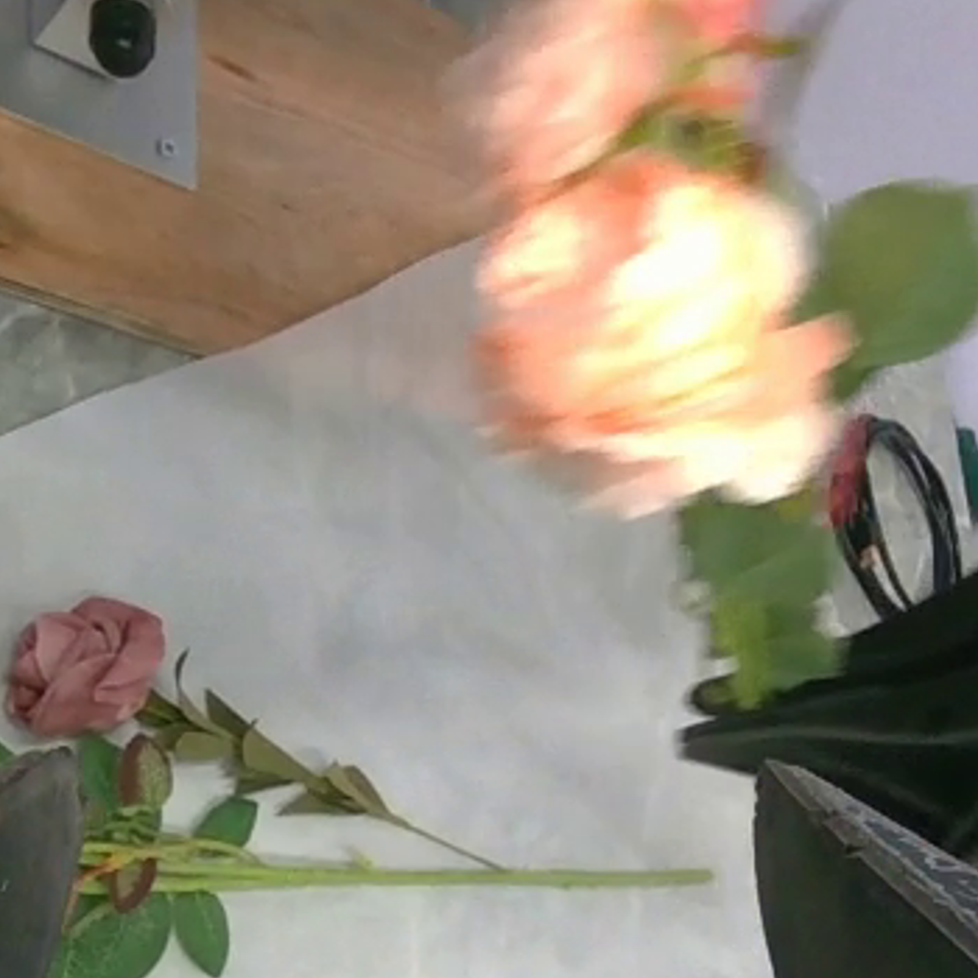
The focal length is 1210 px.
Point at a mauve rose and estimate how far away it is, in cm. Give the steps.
Pixel: (90, 655)
Edges: (12, 667), (157, 667)
Span in pixels = 157 − 12 = 145 px
Physical span ≈ 4.5 cm
Depth = focal length × physical span / span in pixels = 1210 × 4.5 / 145 = 37.6 cm
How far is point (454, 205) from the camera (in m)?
0.564
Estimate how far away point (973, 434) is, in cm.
101.8
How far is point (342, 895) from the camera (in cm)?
44.9
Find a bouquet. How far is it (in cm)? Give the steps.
Pixel: (697, 314)
Edges: (478, 342), (973, 321)
Span in pixels = √((973 − 478)² + (342 − 321)²) = 495 px
Physical span ≈ 9.6 cm
Depth = focal length × physical span / span in pixels = 1210 × 9.6 / 495 = 23.5 cm
